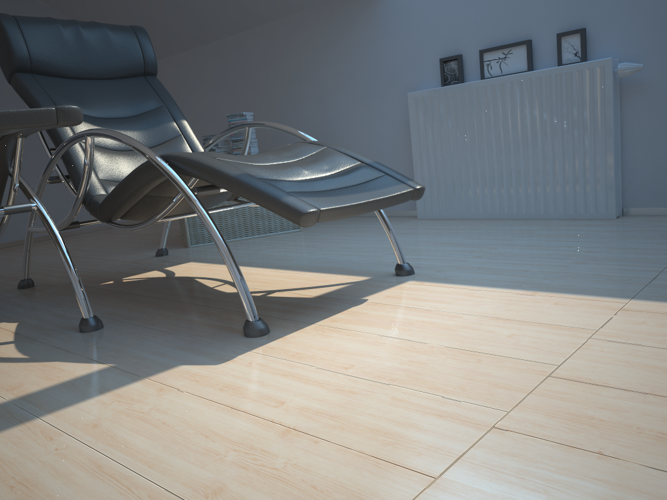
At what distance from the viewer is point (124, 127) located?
2678 millimetres

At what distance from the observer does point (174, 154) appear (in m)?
1.86

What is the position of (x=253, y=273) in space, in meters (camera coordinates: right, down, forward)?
(-0.36, 0.10, 2.58)

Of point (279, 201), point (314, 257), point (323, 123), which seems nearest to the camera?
point (279, 201)

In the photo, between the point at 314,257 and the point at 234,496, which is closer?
the point at 234,496

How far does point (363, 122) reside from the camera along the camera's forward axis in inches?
158

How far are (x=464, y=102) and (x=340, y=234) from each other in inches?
41.4

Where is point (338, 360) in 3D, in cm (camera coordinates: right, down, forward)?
(1, 27, 141)

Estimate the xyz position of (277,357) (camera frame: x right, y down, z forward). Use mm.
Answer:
(-142, 273, 1473)

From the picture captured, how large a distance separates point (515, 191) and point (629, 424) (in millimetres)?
2438

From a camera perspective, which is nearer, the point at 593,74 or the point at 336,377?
the point at 336,377

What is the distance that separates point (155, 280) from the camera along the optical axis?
8.73ft

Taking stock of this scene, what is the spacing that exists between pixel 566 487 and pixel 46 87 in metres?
2.58

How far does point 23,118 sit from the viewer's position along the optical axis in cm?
143

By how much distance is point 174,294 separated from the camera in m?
2.32

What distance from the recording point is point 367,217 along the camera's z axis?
13.5 feet

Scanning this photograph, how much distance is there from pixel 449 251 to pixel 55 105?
6.01 feet

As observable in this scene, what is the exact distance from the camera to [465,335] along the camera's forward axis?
148cm

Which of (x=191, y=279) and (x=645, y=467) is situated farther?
(x=191, y=279)

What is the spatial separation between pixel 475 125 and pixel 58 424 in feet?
9.09

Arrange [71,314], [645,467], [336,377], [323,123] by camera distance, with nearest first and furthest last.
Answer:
[645,467], [336,377], [71,314], [323,123]

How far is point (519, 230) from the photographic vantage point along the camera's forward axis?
115 inches

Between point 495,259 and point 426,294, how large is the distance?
55 centimetres
